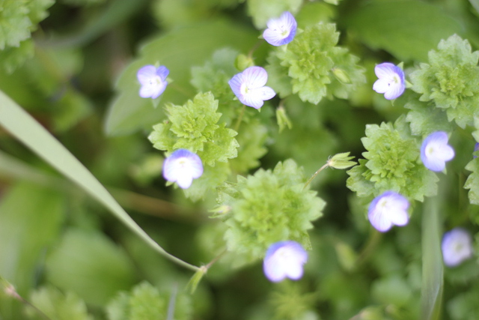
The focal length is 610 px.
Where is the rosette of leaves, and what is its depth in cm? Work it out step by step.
Location: (269, 210)
Edges: (224, 234), (308, 189)
Apparent span = sqrt((308 - 224)^2 + (234 - 189)^2) = 95 px
Actual span ≈ 2.0 cm
Depth = focal length * actual span / apparent span = 610 * 2.0 / 95 = 12.8 cm
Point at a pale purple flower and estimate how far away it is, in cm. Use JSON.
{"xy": [251, 87], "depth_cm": 13.2}
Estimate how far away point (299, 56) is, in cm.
13.8
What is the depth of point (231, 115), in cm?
14.1
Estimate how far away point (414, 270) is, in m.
0.162
